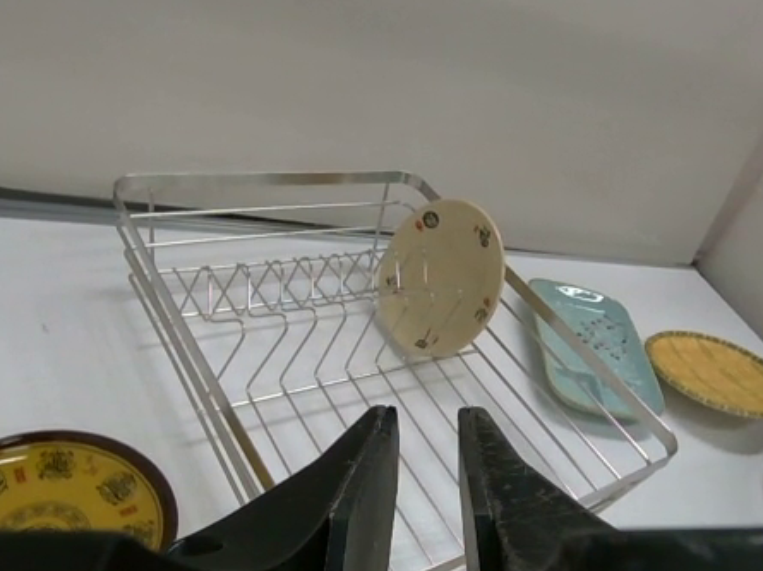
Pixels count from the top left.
### How far from the tips of my gripper is the yellow plate located at <47, 480>?
(A) 30.5 inches
(B) 15.3 inches
(B)

